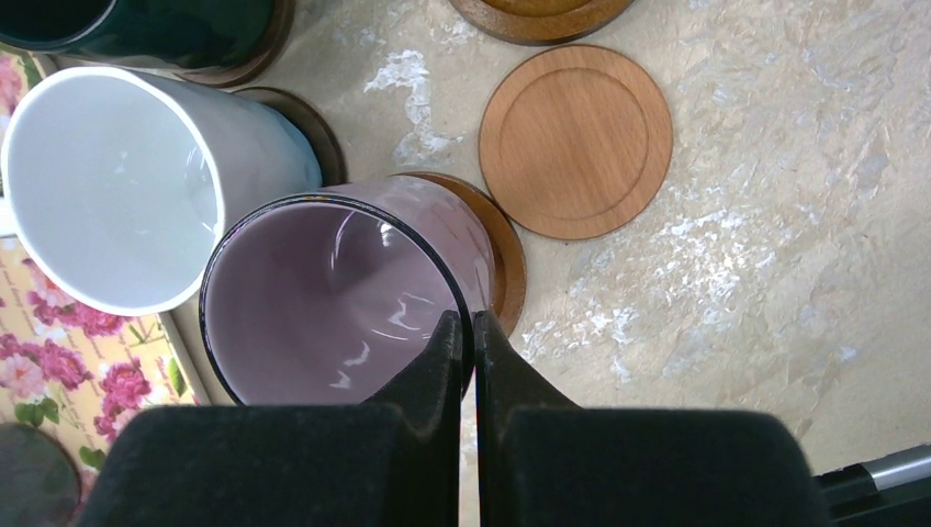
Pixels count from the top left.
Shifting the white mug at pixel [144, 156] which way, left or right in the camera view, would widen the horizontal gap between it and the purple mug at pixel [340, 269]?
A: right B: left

B

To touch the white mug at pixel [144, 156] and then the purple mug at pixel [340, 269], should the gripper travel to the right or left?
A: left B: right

B

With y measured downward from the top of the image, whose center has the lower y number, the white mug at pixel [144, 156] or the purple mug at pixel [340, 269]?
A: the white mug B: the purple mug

A

